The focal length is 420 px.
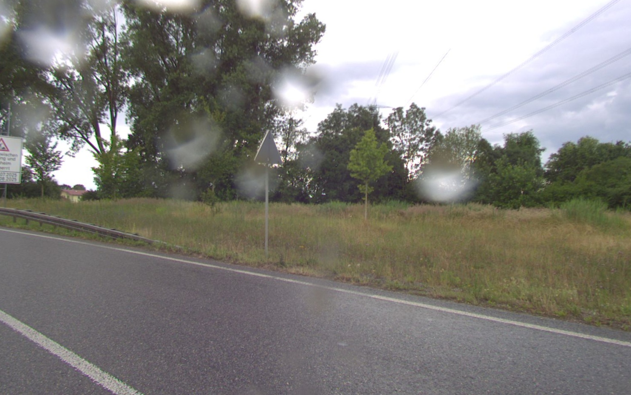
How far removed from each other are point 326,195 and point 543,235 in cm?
2365

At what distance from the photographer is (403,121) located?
124ft

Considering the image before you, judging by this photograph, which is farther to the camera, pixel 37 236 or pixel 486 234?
pixel 486 234

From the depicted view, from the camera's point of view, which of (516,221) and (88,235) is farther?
(516,221)

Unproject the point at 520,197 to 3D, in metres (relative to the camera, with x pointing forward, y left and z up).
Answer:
(30.95, -14.44, 0.03)

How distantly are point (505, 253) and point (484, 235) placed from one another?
5.20 metres

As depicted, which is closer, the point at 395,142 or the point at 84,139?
the point at 395,142

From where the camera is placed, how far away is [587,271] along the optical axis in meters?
9.49

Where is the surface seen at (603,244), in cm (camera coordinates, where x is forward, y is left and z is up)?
(1450, -937, -147)

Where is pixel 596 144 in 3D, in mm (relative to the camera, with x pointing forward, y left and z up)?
(45246, -28802, 5359)

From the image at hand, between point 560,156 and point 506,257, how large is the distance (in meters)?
36.9

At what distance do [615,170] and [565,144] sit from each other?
54.5 feet

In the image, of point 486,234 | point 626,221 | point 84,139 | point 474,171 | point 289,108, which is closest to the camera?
point 486,234

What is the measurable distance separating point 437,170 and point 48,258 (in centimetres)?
3240

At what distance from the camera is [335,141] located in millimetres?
41781

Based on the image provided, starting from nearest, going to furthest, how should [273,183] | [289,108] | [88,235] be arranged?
[88,235]
[273,183]
[289,108]

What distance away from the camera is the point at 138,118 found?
54096mm

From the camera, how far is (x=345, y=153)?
4123 cm

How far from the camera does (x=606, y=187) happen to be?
30346 millimetres

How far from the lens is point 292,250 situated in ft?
38.9

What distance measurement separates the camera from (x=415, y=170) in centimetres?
3842

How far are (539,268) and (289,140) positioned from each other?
37.1 m

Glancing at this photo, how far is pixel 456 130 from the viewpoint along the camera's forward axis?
1599 inches
